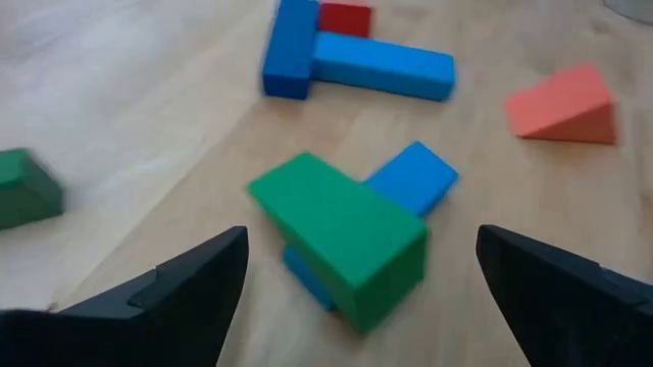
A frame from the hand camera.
need width of the blue block seen at x=357, y=61
A: 1.9 inches
B: 0.6 inches
C: 0.3 inches
D: 1.0 inches
D
I need to know which is nearer the camera, the green block seen at x=357, y=238 or the blue block seen at x=357, y=61.
A: the blue block
B: the green block
B
Let's figure out how wide the green block seen at x=357, y=238 is.
A: 0.6 inches
B: 1.2 inches
B
What size is the blue block seen at x=357, y=61 along its longest edge?
A: 2.9 inches
B: 2.1 inches
A
What is the true length of the green block seen at x=357, y=238, not its size in pixels?
A: 0.5 inches
B: 2.5 inches
C: 5.4 inches
D: 1.1 inches
B
